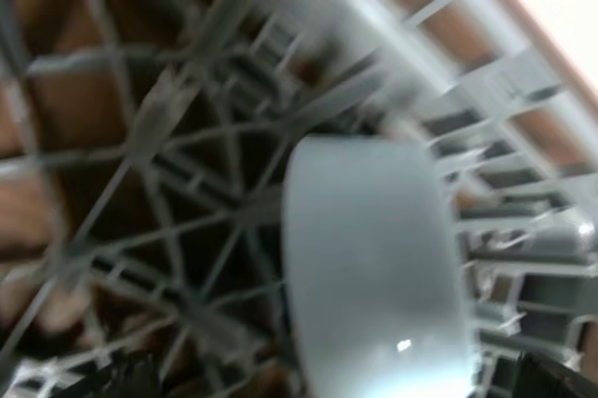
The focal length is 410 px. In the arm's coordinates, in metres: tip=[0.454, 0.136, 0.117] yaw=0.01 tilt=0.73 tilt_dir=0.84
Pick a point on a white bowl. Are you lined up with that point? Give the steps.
White bowl: pixel (380, 306)
Spot straight below the gripper: (206, 312)
Offset right in the image ≈ 0.026 m
Offset up in the image ≈ 0.013 m
Image right, in the arm's axes = (cos(yaw), sin(yaw)) = (cos(0.01), sin(0.01)) = (1.000, 0.010)
Image up, in the arm's axes = (-sin(yaw), cos(yaw)) = (-0.010, 1.000)
Move = offset right · image right + offset up · image up = 0.026 · (1.000, 0.010) + 0.013 · (-0.010, 1.000) = (0.026, 0.013) m
Target = tip + move = (0.454, 0.136) + (0.026, 0.013) = (0.480, 0.149) m
Length of the move = √(0.026² + 0.013²) = 0.029 m
Lined up (within 0.02 m)? 0.029 ≥ 0.02, so no
